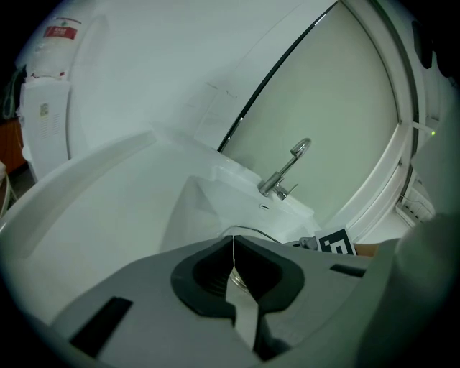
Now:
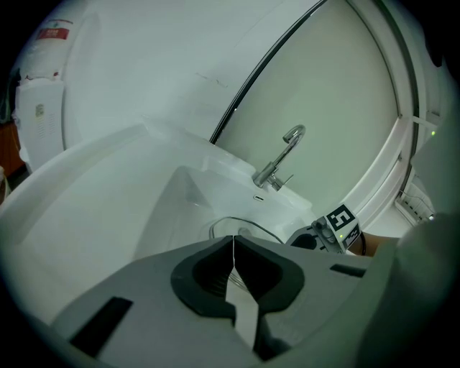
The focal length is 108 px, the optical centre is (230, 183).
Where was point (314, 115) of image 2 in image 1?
[317, 124]
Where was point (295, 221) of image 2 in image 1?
[297, 228]
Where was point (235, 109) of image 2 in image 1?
[241, 118]
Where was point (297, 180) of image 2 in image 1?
[300, 188]
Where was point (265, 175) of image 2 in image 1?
[271, 184]
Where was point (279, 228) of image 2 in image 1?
[283, 235]
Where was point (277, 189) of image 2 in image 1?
[282, 198]
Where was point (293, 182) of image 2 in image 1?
[297, 190]
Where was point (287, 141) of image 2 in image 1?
[295, 154]
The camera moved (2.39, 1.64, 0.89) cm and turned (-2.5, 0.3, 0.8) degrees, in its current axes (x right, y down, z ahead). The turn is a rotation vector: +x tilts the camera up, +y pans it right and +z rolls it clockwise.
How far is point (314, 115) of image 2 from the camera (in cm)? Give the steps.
Same point in image 1: (317, 124)
Lens distortion: too large to triangulate
Depth: about 46.5 cm
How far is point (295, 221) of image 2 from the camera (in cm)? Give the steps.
Same point in image 1: (297, 228)
Lens distortion: too large to triangulate
Depth: about 51.4 cm
